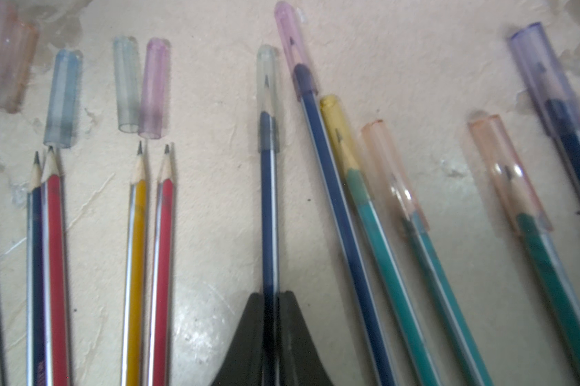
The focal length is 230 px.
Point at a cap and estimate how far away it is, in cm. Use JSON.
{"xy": [58, 130], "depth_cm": 11.5}
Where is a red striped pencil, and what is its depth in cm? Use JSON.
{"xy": [52, 187], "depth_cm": 11.1}
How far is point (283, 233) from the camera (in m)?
0.103
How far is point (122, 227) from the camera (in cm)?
11.0
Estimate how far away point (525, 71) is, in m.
0.105
